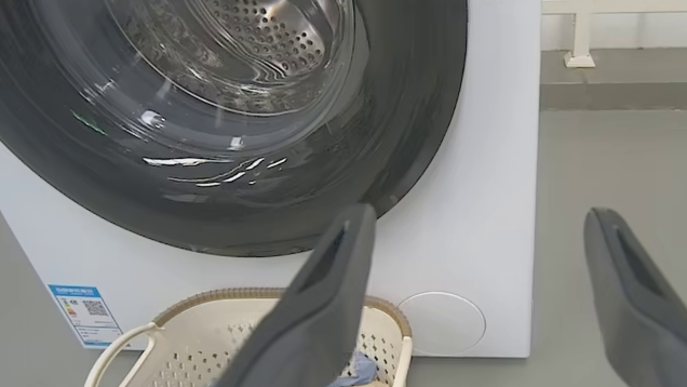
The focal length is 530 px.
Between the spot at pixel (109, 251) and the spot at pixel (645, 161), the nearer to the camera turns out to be the spot at pixel (109, 251).
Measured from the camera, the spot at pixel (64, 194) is 58.2 centimetres away.
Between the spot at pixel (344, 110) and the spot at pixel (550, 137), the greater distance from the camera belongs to the spot at pixel (550, 137).
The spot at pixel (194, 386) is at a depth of 66.1 centimetres.
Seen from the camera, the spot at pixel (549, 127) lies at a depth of 111.8 centimetres.
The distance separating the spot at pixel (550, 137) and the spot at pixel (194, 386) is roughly 79.4 centimetres.
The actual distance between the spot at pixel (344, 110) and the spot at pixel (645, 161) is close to 73.8 centimetres.
